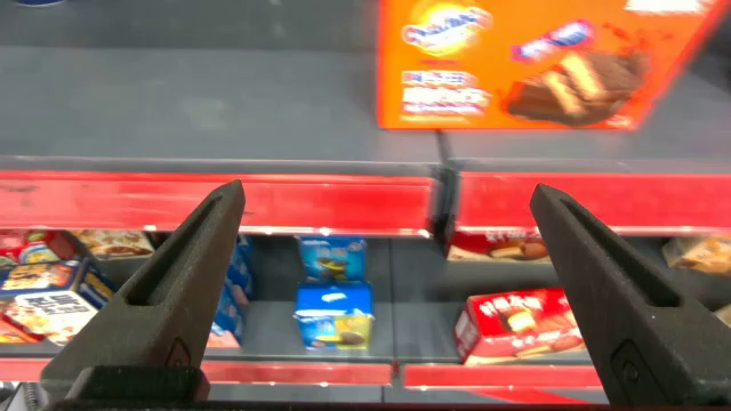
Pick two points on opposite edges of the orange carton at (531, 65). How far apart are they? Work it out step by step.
Physical span ≈ 18.1 cm
Edges: (378, 65), (684, 65)
Span in pixels = 684 - 378 = 306 px
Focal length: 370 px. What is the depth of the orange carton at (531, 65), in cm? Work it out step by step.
Distance = focal length * physical span / span in pixels = 370 * 18.1 / 306 = 21.9 cm
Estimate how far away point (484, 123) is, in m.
0.255
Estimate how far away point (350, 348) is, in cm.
57.4
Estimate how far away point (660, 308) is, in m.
0.075
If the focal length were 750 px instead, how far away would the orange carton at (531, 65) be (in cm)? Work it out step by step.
Distance = focal length * physical span / span in pixels = 750 * 18.1 / 306 = 44.4 cm
